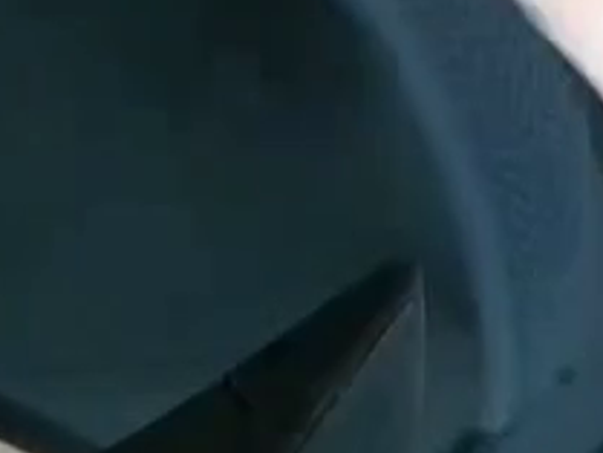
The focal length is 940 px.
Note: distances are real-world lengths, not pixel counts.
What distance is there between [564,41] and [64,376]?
0.114m

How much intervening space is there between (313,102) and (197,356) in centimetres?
5.7

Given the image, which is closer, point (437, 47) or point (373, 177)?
point (437, 47)

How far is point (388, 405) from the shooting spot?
9.0 centimetres

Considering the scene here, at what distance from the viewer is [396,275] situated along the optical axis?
0.339 feet

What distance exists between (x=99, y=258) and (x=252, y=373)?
3.93 inches

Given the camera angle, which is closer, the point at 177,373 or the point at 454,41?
the point at 454,41

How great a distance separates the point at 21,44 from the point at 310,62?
1.71 inches

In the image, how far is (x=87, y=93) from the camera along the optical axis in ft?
0.520

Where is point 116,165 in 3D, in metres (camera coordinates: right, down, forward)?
(-0.029, -0.010, 0.167)

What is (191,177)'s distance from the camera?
171mm

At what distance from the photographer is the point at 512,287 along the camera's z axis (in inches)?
4.14

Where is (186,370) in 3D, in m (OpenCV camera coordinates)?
(-0.021, 0.027, 0.194)

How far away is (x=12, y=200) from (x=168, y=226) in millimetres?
25

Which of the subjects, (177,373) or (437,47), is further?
(177,373)

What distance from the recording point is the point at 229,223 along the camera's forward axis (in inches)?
7.00

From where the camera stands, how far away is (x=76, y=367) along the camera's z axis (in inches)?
7.42

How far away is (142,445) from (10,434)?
0.429 feet

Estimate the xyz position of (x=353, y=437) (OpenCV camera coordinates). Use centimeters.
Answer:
(0.5, 1.7, 8.0)

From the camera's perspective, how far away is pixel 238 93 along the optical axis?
0.163 metres

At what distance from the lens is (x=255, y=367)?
0.270ft
